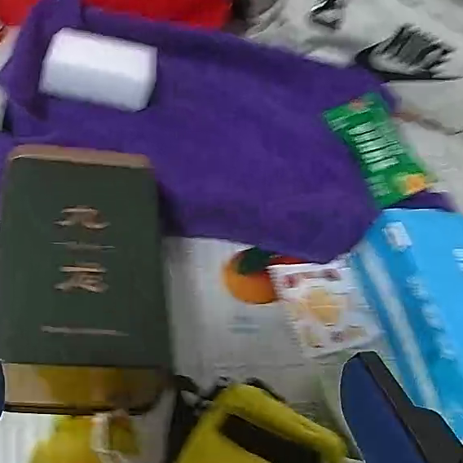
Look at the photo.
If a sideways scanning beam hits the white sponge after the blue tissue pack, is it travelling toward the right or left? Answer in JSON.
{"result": "left"}
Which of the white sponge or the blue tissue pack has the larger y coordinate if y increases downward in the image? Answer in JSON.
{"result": "the blue tissue pack"}
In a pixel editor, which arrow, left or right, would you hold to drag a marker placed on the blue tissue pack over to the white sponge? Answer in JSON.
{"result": "left"}
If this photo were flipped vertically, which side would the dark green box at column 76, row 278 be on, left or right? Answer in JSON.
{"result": "left"}
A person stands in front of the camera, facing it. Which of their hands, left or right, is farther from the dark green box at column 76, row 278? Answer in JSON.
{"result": "left"}
